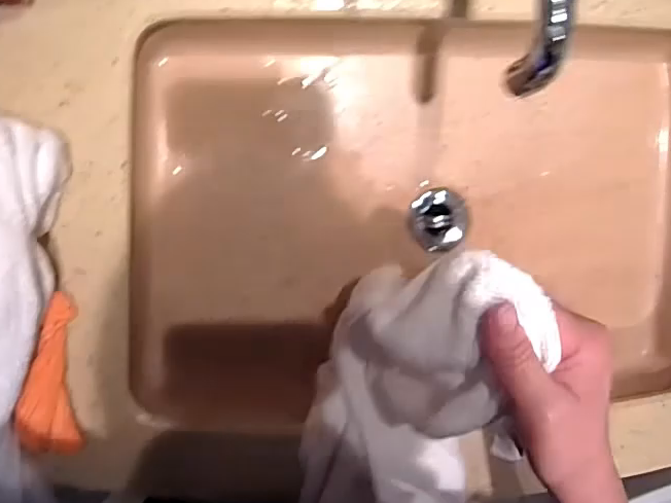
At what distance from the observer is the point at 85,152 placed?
48.8 cm

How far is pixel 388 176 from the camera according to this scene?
626 mm

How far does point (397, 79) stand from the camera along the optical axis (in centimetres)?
60.6

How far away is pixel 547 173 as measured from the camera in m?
0.65

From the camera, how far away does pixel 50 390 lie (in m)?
0.49

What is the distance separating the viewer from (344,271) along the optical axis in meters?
0.64

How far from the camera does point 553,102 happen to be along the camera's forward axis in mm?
631

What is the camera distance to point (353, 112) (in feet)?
2.01

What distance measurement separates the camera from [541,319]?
1.075 feet
